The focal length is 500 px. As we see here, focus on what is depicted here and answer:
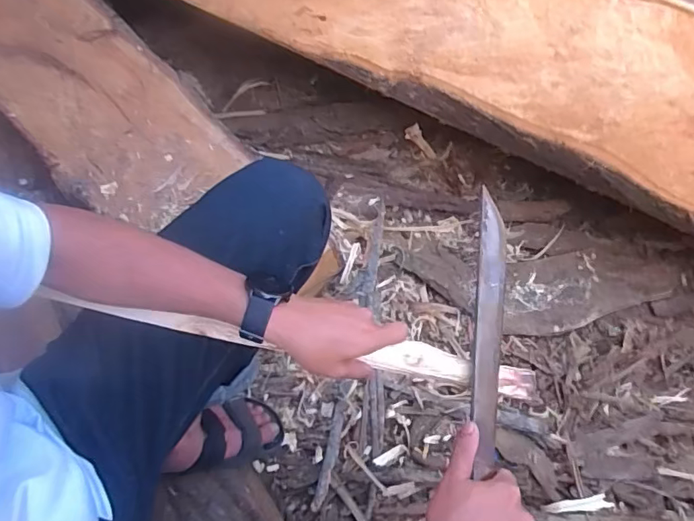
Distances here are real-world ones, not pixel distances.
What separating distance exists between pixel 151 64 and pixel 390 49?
0.430 m

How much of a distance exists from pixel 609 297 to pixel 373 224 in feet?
1.507

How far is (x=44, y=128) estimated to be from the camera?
90.3cm

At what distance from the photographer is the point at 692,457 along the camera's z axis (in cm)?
84.5

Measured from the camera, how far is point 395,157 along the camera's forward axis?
3.531 feet

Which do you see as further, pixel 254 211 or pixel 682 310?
pixel 682 310

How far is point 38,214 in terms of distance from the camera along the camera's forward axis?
1.395 feet

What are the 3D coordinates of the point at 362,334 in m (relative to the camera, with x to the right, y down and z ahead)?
(0.015, 0.072, 0.494)

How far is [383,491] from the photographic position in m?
0.862

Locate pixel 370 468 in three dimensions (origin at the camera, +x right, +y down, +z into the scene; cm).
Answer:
(4.0, 35.8, 86.8)

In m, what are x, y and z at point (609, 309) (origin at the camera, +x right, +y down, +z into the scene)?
(0.484, 0.091, 0.929)

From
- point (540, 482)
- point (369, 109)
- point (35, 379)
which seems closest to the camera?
point (35, 379)

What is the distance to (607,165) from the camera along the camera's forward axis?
0.784m

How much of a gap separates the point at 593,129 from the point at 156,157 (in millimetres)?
716

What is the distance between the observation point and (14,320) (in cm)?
78.8

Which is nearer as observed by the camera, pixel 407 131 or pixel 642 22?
pixel 642 22

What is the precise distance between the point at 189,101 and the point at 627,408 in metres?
0.931

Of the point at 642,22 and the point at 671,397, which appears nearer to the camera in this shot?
the point at 642,22

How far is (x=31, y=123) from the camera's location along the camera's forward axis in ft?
2.977

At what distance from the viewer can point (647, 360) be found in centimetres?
92.3

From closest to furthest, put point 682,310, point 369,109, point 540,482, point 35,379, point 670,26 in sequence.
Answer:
point 35,379
point 670,26
point 540,482
point 682,310
point 369,109

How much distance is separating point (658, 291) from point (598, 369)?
0.666 feet

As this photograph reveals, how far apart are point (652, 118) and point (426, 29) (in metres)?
0.366
